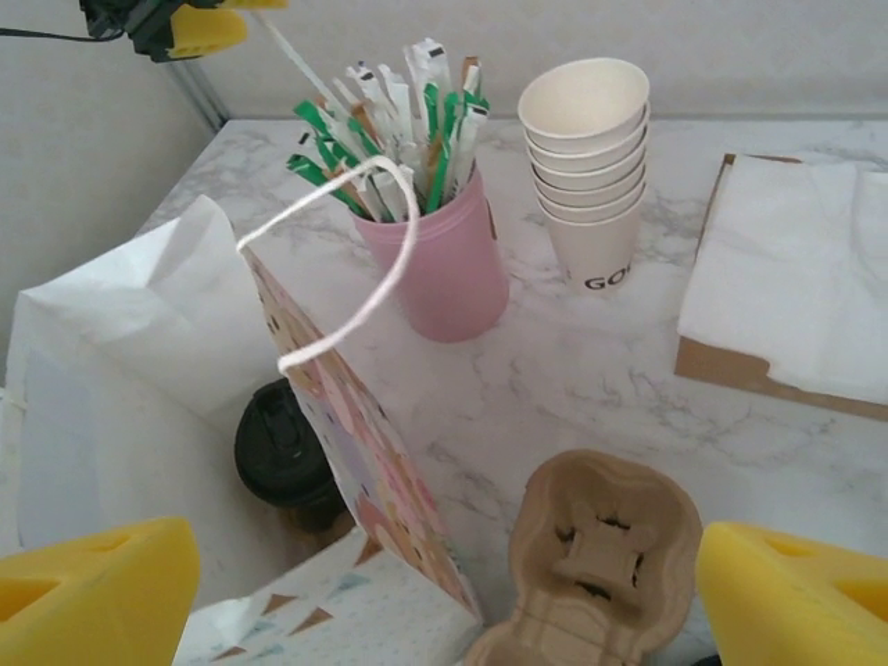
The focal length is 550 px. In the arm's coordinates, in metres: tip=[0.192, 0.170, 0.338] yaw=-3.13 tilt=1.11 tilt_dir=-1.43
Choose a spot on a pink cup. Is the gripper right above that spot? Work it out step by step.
Pink cup: pixel (451, 290)
Where the gripper would land: below the picture
Gap right in the picture: about -0.063 m
Gap up in the picture: about 0.283 m
Picture right, in the arm's axes = (cos(yaw), sin(yaw)) = (cos(-3.13), sin(-3.13)) = (-1.000, -0.012)
Picture up, in the arm's axes = (-sin(yaw), cos(yaw)) = (0.012, -1.000)
Move = gap right * picture right + gap up * picture up = -0.063 * (-1.000, -0.012) + 0.283 * (0.012, -1.000) = (0.066, -0.282) m
Target = tip + move = (0.192, 0.170) + (0.066, -0.282) = (0.258, -0.112) m
Distance to move = sqrt(0.066^2 + (-0.282)^2) = 0.290 m
Lined up (within 0.02 m)? 0.290 >= 0.02, so no
